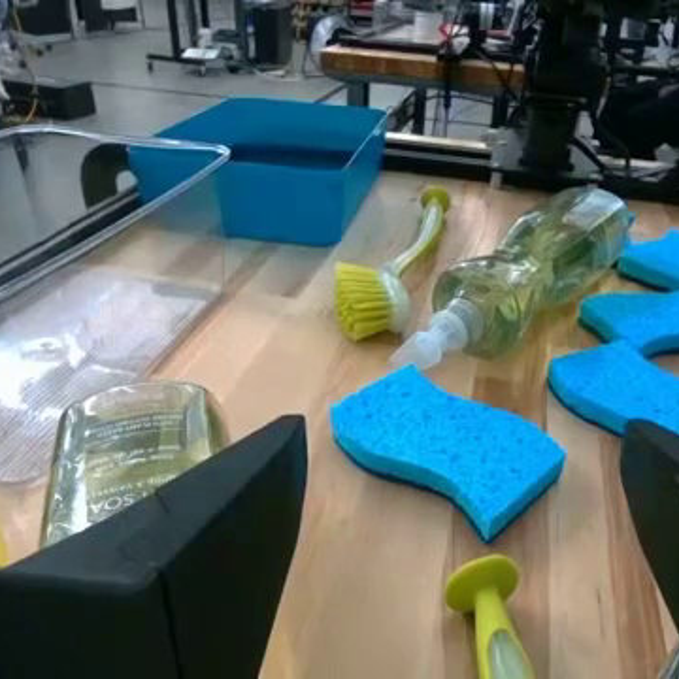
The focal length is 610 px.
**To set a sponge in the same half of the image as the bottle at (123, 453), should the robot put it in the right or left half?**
left

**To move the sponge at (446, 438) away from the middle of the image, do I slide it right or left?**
right

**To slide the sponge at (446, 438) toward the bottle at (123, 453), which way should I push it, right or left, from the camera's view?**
left

